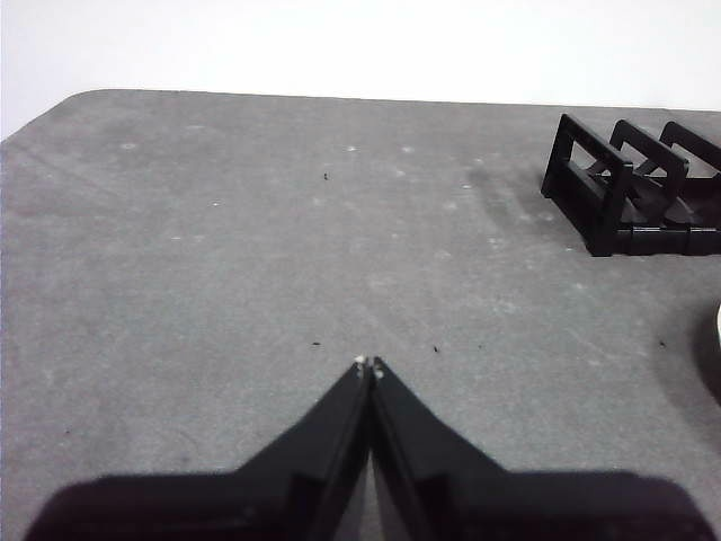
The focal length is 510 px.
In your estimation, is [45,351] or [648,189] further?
[648,189]

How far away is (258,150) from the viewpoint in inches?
22.03

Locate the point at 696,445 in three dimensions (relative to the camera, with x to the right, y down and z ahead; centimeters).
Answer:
(16.8, 8.9, 26.2)

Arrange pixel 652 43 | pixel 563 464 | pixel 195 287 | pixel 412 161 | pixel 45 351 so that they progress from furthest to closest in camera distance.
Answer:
pixel 652 43
pixel 412 161
pixel 195 287
pixel 45 351
pixel 563 464

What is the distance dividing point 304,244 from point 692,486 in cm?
28.6

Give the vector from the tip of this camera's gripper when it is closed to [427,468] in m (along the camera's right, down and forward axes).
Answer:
(0.009, 0.003, -0.054)

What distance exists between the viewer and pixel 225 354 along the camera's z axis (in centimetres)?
29.8

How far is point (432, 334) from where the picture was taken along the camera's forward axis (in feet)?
1.06

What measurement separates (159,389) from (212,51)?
1.880 ft

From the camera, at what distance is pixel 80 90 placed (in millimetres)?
721

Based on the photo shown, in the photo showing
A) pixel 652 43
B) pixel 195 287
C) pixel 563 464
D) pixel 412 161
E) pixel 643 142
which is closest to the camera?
pixel 563 464

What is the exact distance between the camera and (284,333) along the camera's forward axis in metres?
0.32

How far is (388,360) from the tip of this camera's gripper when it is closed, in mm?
171

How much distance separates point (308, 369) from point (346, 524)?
7.81 inches

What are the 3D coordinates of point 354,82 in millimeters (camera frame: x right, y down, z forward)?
(-21, -272, 739)

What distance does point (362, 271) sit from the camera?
37.6 cm

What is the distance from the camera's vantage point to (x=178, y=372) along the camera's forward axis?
28.5 cm

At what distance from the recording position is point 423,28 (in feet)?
2.32

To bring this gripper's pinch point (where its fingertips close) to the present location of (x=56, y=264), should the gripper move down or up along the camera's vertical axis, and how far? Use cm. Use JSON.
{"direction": "up", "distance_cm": 3.2}

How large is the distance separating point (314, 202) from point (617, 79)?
57.1 centimetres

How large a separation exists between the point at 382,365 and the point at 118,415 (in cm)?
19.1

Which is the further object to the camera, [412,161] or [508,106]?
[508,106]

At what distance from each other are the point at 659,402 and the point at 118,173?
480 millimetres

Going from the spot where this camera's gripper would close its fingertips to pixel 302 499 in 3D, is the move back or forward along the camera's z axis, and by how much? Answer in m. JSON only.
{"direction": "back", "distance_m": 0.072}

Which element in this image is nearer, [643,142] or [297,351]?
[297,351]

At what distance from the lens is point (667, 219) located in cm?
41.8

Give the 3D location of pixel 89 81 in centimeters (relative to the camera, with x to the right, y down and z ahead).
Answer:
(-38.8, -26.4, 71.5)
